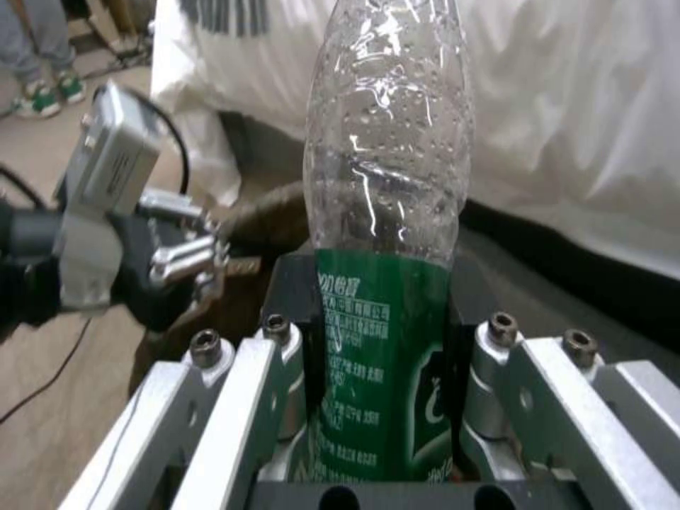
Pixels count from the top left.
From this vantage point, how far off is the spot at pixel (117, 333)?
838mm, roughly.
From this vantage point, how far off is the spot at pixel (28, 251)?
191mm, roughly.
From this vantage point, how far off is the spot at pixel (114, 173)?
218mm, roughly.
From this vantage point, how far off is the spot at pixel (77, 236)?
212mm, roughly.
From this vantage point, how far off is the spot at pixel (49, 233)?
201mm, roughly.
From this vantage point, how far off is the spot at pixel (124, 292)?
240mm, roughly.
